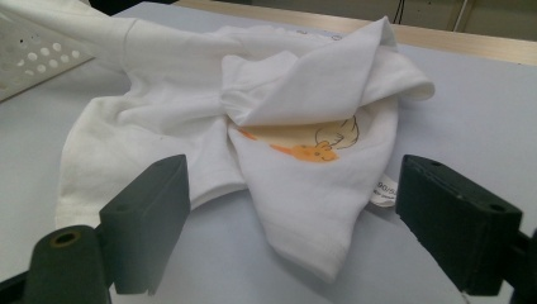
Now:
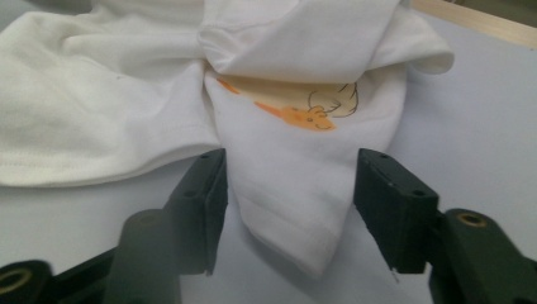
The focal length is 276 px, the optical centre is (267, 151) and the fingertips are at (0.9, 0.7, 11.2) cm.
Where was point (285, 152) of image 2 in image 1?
[298, 183]
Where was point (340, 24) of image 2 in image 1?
[331, 73]
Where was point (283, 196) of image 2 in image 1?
[298, 218]
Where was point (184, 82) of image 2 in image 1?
[212, 135]
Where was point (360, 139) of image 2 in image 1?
[359, 166]
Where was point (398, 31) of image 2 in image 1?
[381, 71]
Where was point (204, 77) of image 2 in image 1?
[228, 130]
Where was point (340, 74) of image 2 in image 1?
[337, 113]
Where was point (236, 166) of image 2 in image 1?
[259, 199]
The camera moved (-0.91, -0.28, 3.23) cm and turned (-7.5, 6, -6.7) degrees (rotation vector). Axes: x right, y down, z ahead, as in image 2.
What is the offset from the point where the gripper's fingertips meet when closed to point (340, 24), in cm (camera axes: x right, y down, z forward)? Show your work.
In image 1: (331, 73)
Lens distortion: small
With the camera's turn undone = (331, 73) rotated by (7.5, -6, 6.7) degrees = (314, 41)
Disparity in x = 314 - 340 = -26 px
Pixels from centre = 314 - 267 = 47 px
Depth = (focal length · move right - pixels from centre · move ahead) / disparity = (276 · (-0.91) - 47 · 3.23) / (-26) = (-251.16 - 151.81) / (-26) = -402.97 / (-26) = 15.5 cm
Right of the camera = (x - centre x) · depth / focal length = (340 - 267) · 15.5 / 276 = 4.1 cm
Down from the camera = (y - centre y) · depth / focal length = (24 - 151) · 15.5 / 276 = -7.1 cm
From the fingertips = (right, down, depth) - fingertips = (4.1, -7.1, 15.5) - (0.9, 0.7, 11.2) = (3.2, -7.8, 4.3) cm
Would closing now pinch that exact spot? no
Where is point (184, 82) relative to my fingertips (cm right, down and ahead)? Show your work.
In image 1: (212, 135)
Lens distortion: small
With the camera's turn undone = (212, 135) rotated by (7.5, -6, 6.7) degrees = (184, 89)
Disparity in y = 89 - 82 = 7 px, too small to triangulate
Estimated depth ≈ 16.9 cm
Right of the camera = (x - centre x) · depth / focal length = (184 - 267) · 16.9 / 276 = -5.1 cm
Down from the camera = (y - centre y) · depth / focal length = (82 - 151) · 16.9 / 276 = -4.2 cm
From the fingertips = (right, down, depth) - fingertips = (-5.1, -4.2, 16.9) - (0.9, 0.7, 11.2) = (-6.0, -4.9, 5.7) cm
Would closing now pinch that exact spot? no
